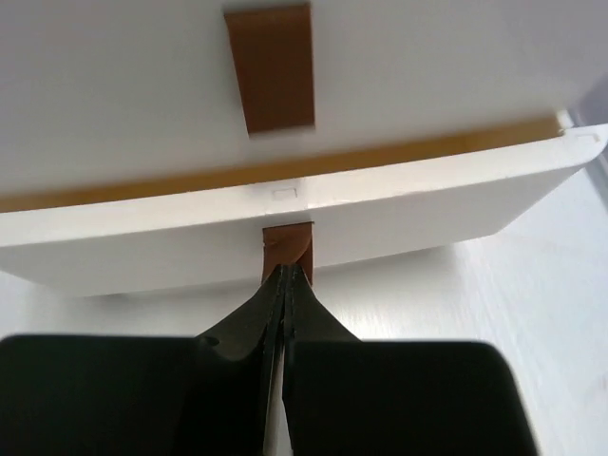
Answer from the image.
nearer the camera, the drawer at (408, 199) or the surface at (174, 269): The drawer at (408, 199)
distance camera to the surface at (187, 280): 20.0 cm
the surface at (330, 177) farther than the surface at (238, 25) by: 4.8 cm
